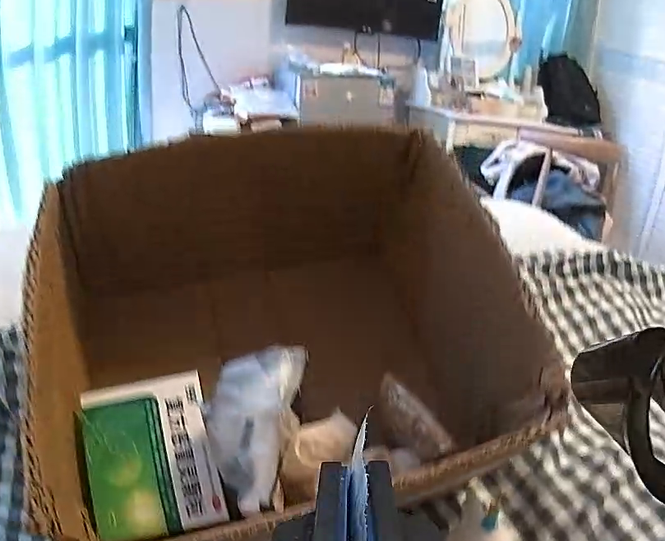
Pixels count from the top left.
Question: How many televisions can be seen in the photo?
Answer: One

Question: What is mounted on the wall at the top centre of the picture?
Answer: A black flat-screen TV

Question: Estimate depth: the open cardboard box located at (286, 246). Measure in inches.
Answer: around 15.7 in

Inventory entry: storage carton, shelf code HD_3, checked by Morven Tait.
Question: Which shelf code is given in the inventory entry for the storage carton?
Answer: HD_3

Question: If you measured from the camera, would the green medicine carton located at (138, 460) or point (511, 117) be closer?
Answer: the green medicine carton located at (138, 460)

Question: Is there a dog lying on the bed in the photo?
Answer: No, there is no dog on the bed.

